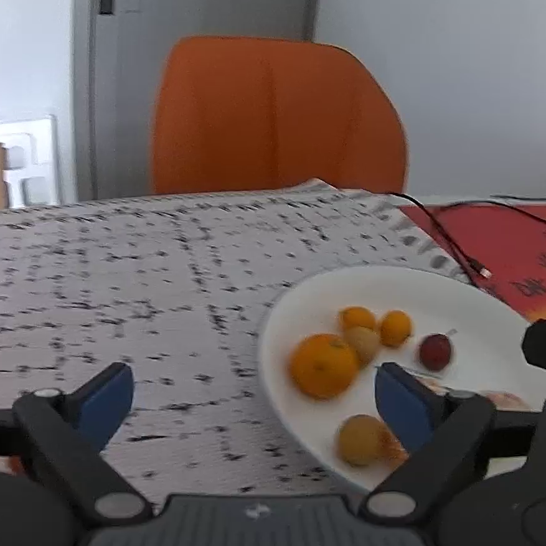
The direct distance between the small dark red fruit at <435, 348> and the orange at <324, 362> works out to 9 centimeters.
